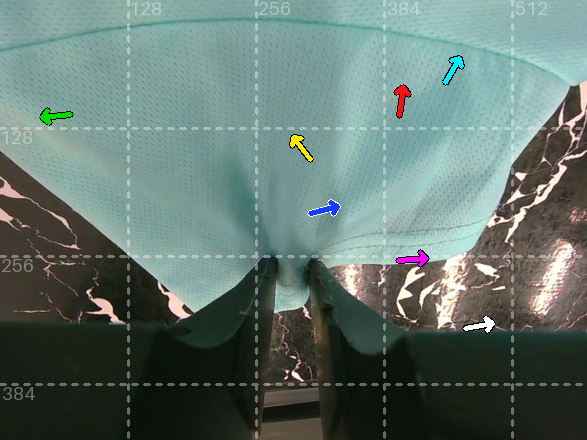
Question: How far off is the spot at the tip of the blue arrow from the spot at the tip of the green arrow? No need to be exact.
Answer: 0.10m

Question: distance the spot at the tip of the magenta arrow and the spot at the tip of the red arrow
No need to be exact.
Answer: 0.07m

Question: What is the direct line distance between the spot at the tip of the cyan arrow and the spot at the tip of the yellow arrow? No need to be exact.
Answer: 0.05m

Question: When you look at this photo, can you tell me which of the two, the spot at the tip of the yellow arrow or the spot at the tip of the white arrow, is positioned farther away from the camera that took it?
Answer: the spot at the tip of the white arrow

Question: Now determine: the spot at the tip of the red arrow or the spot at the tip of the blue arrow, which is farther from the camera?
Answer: the spot at the tip of the blue arrow

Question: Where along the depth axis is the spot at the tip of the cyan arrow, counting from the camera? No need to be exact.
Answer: 0.10m

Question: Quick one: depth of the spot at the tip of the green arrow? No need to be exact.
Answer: 0.10m

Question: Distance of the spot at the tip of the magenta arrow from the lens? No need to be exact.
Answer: 0.15m

